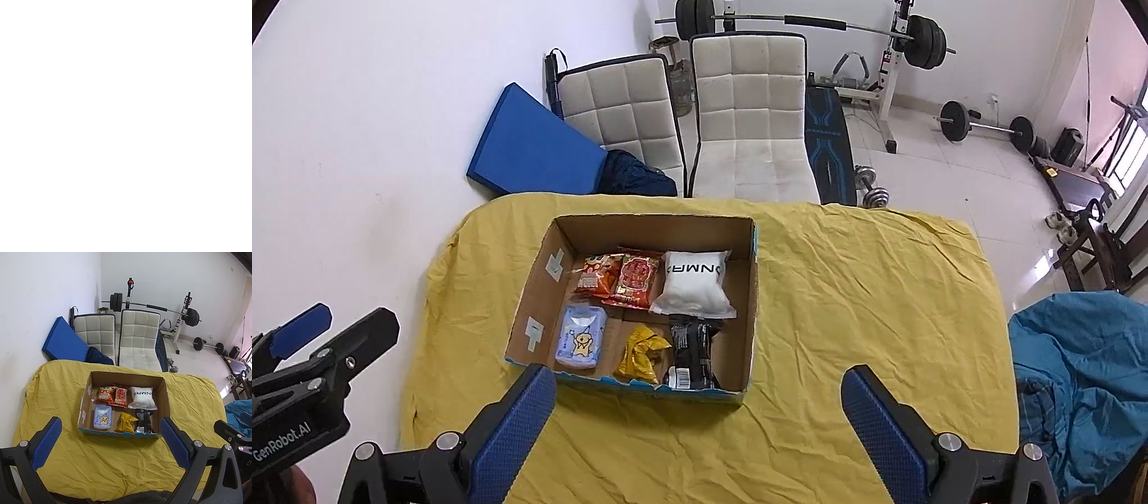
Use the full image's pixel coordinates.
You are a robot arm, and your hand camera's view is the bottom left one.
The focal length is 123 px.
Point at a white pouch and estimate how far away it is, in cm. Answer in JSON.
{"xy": [142, 398], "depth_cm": 50.2}
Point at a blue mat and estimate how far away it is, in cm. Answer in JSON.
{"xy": [64, 341], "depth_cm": 78.8}
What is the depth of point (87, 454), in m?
0.411
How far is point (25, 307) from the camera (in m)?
0.418
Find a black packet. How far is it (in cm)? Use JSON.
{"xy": [143, 420], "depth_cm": 47.0}
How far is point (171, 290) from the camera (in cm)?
147.4
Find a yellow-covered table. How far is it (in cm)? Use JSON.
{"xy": [61, 390], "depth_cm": 57.7}
